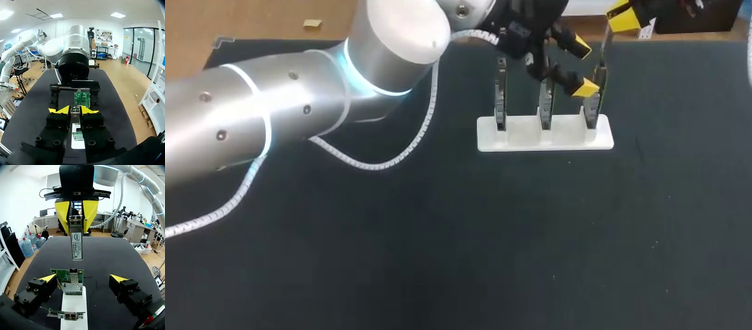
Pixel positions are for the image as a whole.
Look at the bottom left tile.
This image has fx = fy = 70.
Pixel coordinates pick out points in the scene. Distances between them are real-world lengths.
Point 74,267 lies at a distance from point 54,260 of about 0.12 metres.
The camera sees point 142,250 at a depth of 1.41 metres.
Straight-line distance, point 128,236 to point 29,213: 3.18 metres.
